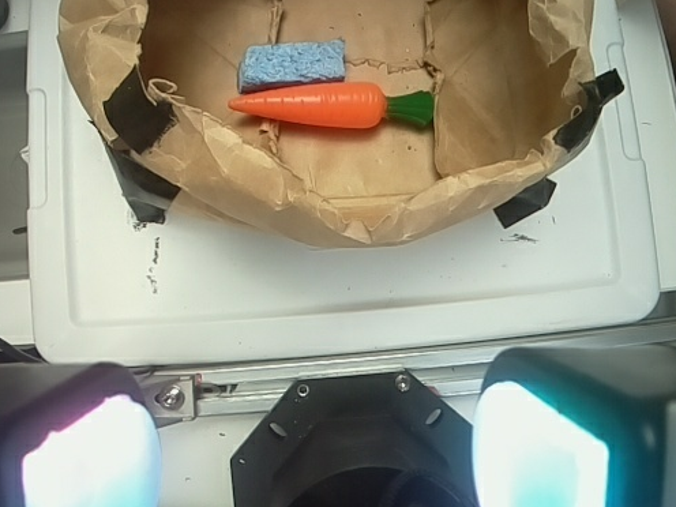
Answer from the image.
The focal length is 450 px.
- how far away is the blue sponge seen at x=290, y=62 from the camera in this shot
Round it.
- 27 centimeters
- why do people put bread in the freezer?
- Freezing keeps it from going stale or moldy for much longer.
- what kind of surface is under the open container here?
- It's sitting on a white plastic lid or tray with a raised rim.
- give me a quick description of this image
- A wrist camera view looks down at an open brown paper bag with an orange toy carrot and a blue sponge inside, taped with black tape to a white plastic surface, with the gripper at the bottom of the frame.
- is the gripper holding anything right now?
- No, there's nothing between the gripper's fingers.
